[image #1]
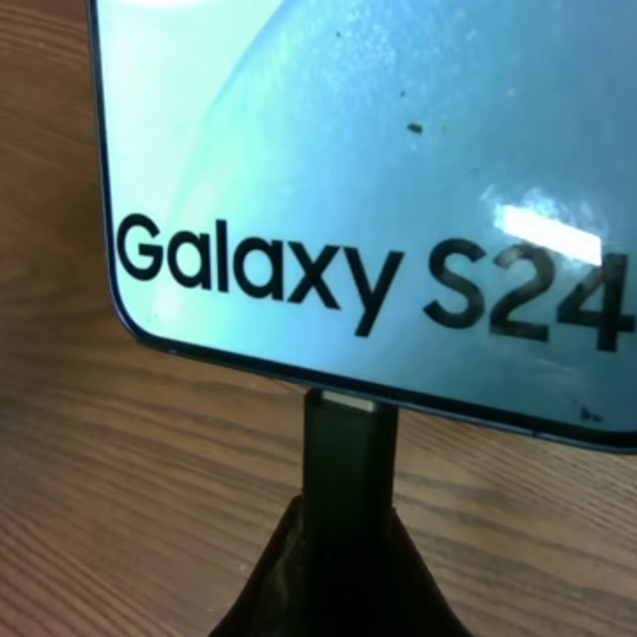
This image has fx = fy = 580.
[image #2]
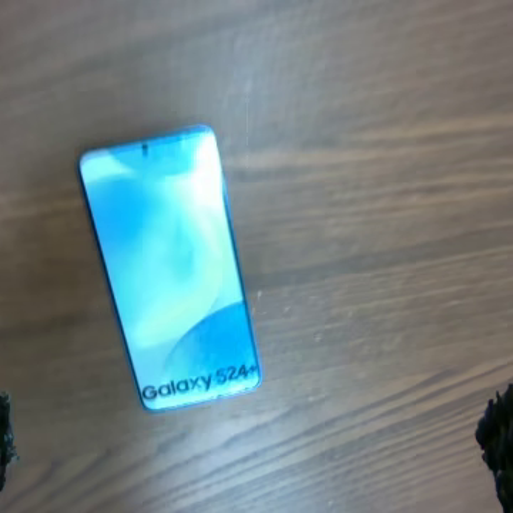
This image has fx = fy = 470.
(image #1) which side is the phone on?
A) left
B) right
B) right
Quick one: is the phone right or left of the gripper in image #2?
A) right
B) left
B) left
